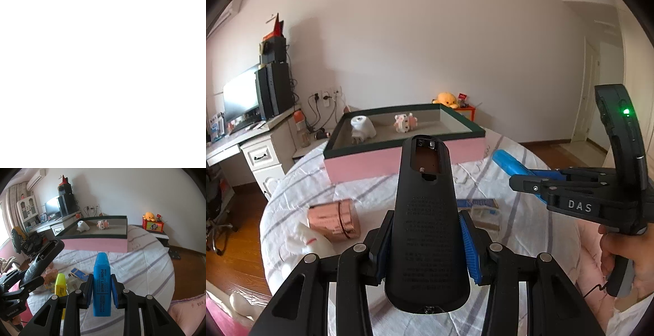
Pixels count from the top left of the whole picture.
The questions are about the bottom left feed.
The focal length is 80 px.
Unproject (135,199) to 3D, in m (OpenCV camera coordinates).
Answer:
(0.510, -0.844, 0.882)

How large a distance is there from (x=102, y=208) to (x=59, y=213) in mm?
859

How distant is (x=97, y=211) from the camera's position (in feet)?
3.883

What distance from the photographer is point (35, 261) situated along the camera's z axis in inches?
4.52

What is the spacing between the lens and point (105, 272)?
10.7cm

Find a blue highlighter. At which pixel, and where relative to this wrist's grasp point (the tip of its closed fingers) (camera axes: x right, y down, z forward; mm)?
(102, 284), offset (0, -1, -32)

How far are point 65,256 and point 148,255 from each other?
26.3 cm

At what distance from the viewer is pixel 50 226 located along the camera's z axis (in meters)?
0.991

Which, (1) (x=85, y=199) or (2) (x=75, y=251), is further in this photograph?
(1) (x=85, y=199)

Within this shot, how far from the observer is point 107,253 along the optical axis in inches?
9.11

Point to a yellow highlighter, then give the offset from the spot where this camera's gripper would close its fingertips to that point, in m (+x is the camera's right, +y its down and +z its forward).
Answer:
[60,284], offset (-0.080, 0.017, 0.004)

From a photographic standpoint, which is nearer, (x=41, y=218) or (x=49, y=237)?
(x=41, y=218)

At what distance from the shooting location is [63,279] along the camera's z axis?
0.473 feet

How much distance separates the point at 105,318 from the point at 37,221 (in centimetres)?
257.8

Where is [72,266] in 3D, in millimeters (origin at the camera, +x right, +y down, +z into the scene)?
(-79, 29, 209)

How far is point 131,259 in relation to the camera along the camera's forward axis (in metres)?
0.196

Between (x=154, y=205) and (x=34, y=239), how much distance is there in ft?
8.374

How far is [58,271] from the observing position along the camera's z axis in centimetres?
20.1

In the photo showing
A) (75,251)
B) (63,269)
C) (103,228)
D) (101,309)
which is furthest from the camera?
(103,228)

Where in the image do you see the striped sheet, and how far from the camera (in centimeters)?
(141,266), 17.4 centimeters
